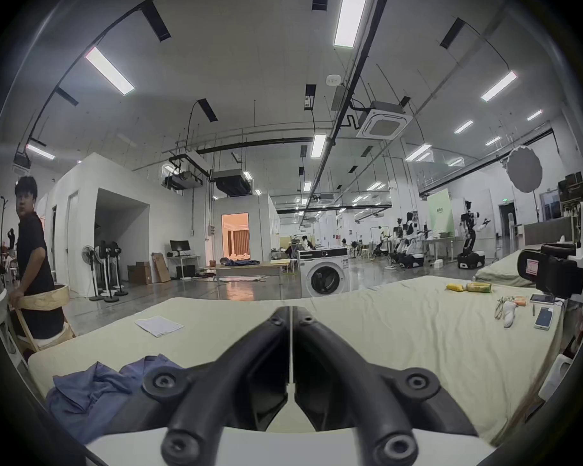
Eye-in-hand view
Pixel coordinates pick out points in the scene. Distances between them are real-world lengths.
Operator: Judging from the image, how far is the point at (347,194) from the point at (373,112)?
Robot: approx. 620.8 centimetres
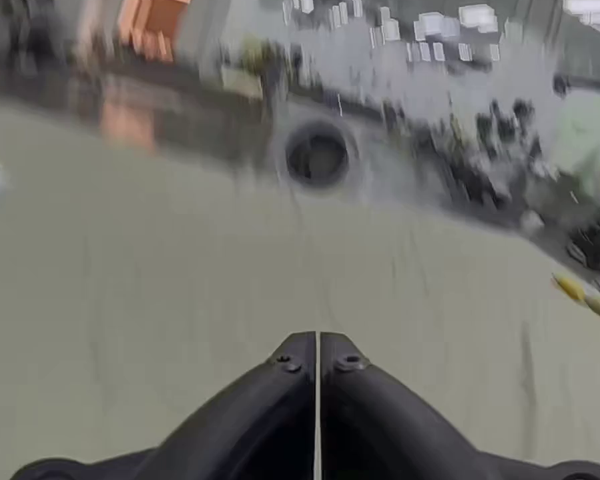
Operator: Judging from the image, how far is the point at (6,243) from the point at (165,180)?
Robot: approx. 44.4 centimetres
